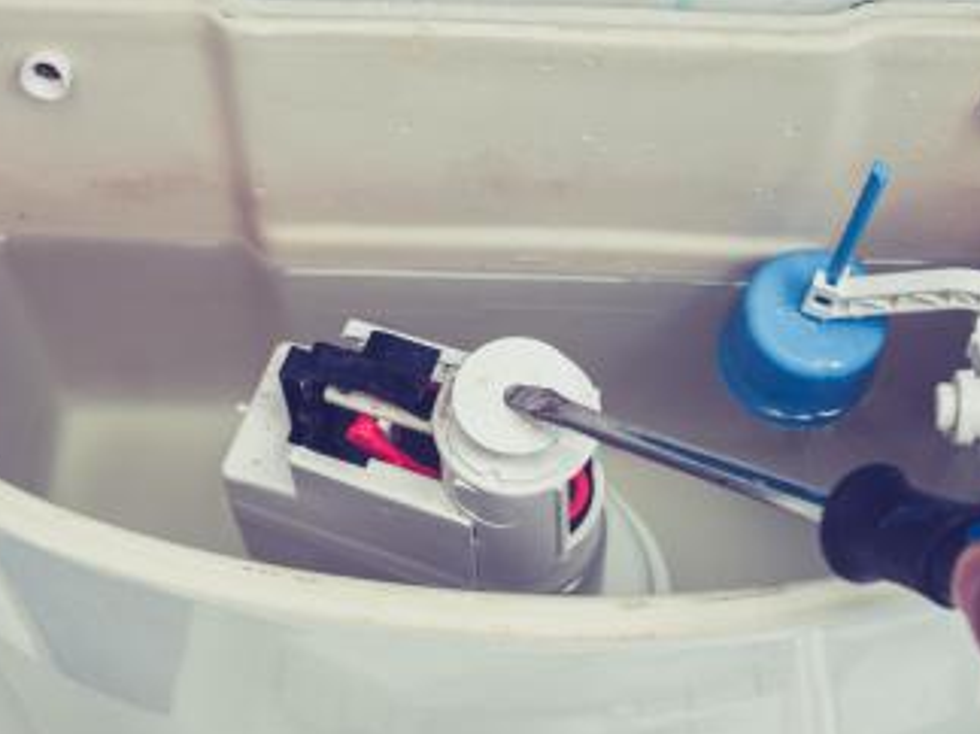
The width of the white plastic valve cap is four centimetres.
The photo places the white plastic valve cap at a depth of seventy centimetres.
